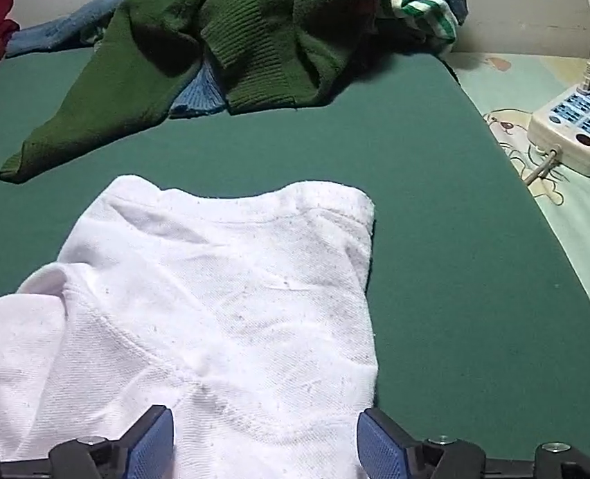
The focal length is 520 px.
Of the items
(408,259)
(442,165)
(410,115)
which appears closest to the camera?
(408,259)

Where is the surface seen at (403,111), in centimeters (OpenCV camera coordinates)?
(8.3, -9.9, 38.2)

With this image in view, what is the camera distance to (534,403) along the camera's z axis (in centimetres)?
21.6

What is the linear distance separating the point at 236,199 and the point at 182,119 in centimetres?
10.9

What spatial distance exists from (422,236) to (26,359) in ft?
0.71

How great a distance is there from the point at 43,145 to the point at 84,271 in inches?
6.67

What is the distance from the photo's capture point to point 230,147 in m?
0.36

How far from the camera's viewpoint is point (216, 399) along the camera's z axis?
0.624 feet

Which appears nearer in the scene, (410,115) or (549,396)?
(549,396)

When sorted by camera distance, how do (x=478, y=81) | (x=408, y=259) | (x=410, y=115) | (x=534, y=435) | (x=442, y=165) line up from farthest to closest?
(x=478, y=81), (x=410, y=115), (x=442, y=165), (x=408, y=259), (x=534, y=435)

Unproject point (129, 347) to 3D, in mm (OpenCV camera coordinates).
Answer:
(-67, 43, 198)

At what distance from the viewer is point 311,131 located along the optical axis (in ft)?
1.20

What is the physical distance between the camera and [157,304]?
23.3 cm

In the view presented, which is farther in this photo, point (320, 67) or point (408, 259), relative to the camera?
point (320, 67)

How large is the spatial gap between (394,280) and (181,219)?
0.12 meters

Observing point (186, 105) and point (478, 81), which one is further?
point (478, 81)

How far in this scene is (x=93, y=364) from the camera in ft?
0.62

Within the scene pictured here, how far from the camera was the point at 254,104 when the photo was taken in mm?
384

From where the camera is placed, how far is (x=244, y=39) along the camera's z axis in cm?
37.6

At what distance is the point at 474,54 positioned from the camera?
72.2cm

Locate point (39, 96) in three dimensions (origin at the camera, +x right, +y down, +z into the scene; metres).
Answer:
(-0.243, -0.144, 0.443)

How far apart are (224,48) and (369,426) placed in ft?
1.06

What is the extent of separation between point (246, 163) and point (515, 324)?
19.9 cm
